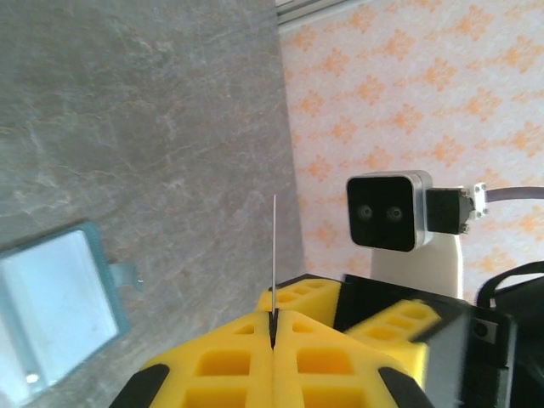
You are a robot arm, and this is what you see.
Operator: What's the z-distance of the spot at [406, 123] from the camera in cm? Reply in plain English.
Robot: About 63.9 centimeters.
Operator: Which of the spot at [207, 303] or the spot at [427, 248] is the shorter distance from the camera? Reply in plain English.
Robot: The spot at [427, 248] is closer.
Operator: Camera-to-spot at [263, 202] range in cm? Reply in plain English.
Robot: 55.5 centimeters.
